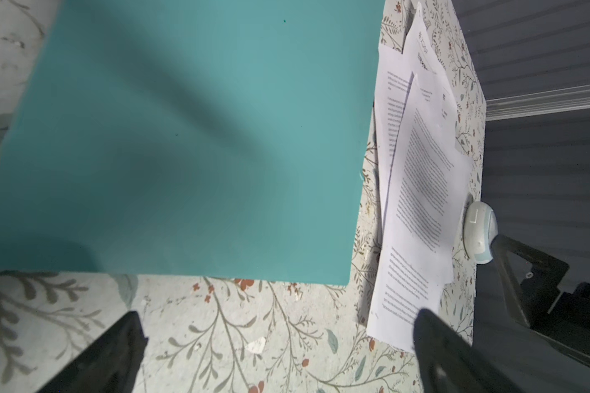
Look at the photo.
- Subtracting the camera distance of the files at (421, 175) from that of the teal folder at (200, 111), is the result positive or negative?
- Negative.
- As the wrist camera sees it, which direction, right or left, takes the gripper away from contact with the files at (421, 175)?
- Left.
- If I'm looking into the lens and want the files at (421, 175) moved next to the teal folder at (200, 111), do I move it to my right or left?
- Right.
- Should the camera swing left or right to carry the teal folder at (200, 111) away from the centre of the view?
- Right.
